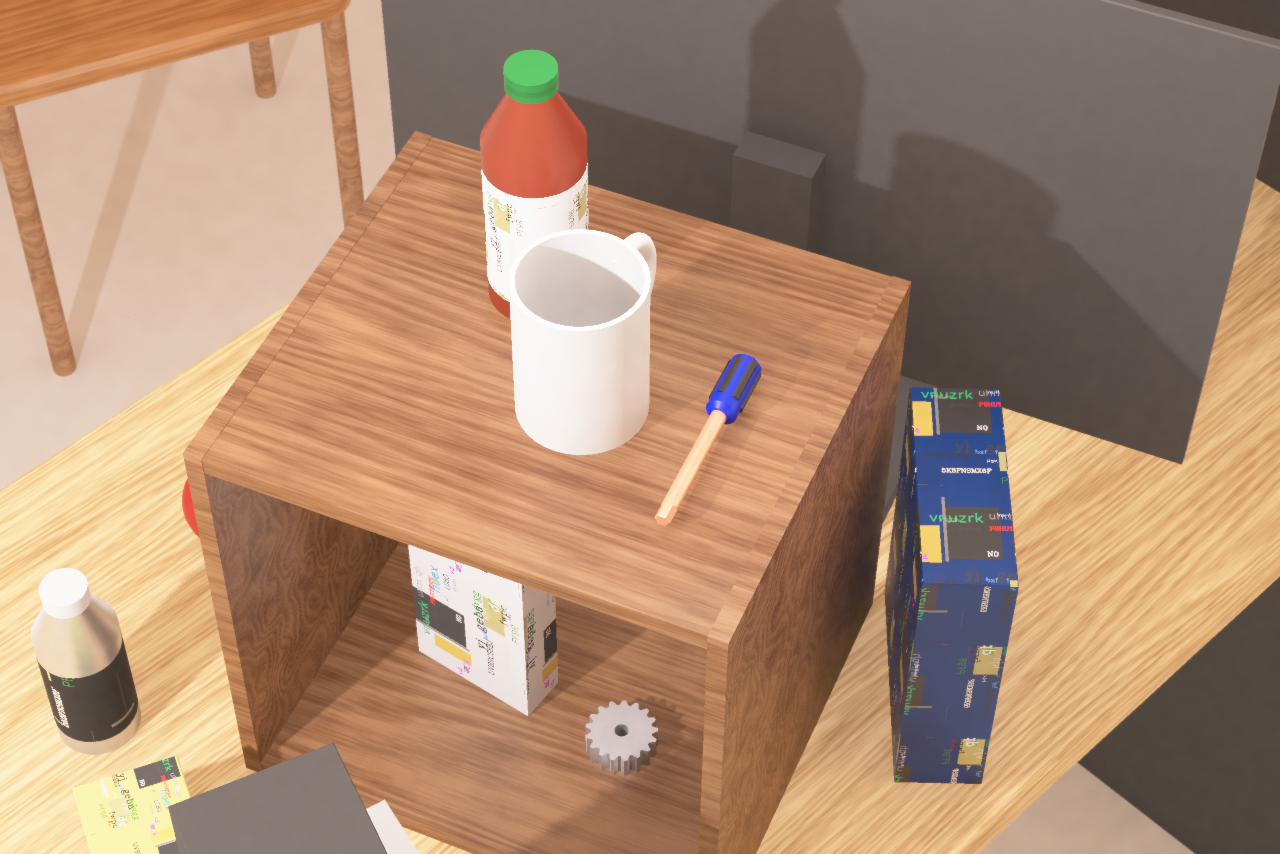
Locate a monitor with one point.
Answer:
[920, 165]

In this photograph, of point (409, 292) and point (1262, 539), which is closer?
point (409, 292)

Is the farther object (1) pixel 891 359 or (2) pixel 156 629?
(2) pixel 156 629

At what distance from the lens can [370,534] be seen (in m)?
1.741

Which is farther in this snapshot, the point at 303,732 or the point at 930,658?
the point at 303,732

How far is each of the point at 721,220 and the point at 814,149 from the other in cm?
10.9

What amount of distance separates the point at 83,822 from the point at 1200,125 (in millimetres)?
796

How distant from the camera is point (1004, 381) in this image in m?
1.756

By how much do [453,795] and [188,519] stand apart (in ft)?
0.931

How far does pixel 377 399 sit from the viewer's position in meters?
1.478

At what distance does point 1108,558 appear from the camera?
5.934 ft

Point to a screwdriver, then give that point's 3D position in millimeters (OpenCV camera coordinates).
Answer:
(719, 413), at (45, -8, 1452)

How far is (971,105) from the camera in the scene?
159.2cm

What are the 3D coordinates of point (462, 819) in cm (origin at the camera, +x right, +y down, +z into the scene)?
(-11.4, 25.2, 165.2)

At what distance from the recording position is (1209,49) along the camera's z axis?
1.487 m

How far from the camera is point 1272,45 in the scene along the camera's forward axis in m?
1.468

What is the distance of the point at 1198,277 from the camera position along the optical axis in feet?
5.302

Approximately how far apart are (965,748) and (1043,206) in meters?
0.351

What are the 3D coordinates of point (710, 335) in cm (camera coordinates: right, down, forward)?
(4.1, -5.4, 151.2)
